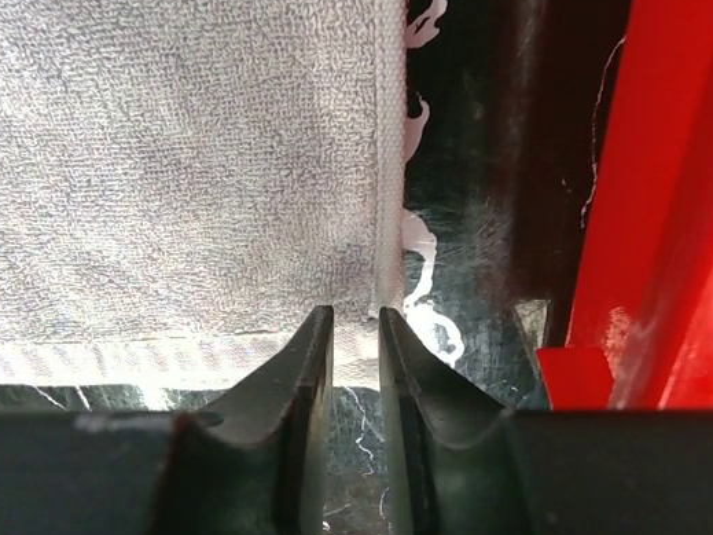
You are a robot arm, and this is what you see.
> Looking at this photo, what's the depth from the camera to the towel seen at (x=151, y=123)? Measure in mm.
127 mm
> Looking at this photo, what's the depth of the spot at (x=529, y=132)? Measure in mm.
133 mm
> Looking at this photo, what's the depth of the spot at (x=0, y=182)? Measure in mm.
138 mm
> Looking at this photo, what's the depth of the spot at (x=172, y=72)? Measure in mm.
119 mm
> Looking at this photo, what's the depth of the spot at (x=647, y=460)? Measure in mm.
32 mm
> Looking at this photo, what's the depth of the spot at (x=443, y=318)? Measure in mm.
171 mm
